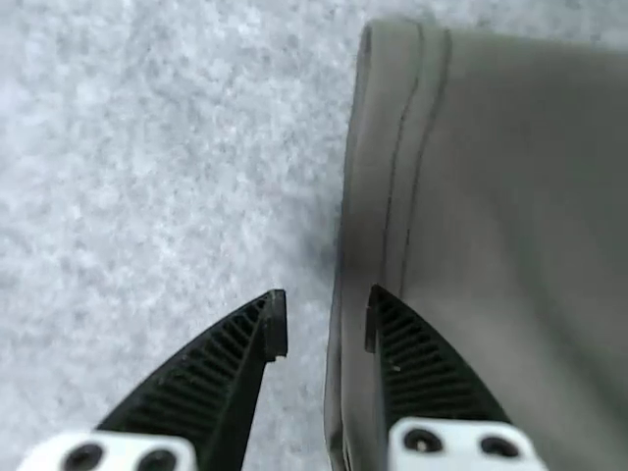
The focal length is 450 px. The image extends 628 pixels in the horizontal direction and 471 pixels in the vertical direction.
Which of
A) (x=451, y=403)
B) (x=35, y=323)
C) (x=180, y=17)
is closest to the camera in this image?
(x=451, y=403)

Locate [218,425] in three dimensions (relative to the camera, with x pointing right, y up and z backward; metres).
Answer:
(-0.015, -0.035, -0.081)

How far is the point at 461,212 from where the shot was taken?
121 millimetres

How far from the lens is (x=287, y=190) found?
0.415 feet

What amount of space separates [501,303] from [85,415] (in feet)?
0.481

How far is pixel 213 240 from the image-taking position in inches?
5.22

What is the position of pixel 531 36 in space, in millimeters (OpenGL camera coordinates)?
(56, 48, -110)

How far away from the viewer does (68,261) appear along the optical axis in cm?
13.5

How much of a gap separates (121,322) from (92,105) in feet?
0.224

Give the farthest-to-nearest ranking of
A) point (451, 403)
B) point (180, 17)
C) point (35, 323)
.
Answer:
point (35, 323)
point (180, 17)
point (451, 403)

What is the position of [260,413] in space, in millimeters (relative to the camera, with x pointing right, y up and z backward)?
(-16, -66, -162)

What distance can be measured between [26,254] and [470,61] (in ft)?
0.441

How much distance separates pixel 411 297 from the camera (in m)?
0.128

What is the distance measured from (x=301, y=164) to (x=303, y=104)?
1.6cm

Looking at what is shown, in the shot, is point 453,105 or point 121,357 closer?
point 453,105

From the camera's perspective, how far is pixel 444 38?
0.107 meters

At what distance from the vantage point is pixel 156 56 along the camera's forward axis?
0.111 m

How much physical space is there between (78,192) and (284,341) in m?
0.071

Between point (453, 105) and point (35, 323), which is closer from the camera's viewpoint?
point (453, 105)

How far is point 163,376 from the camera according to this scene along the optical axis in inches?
3.59

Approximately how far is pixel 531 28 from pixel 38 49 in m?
0.122

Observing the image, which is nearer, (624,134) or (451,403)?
(451,403)

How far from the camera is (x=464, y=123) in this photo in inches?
4.48
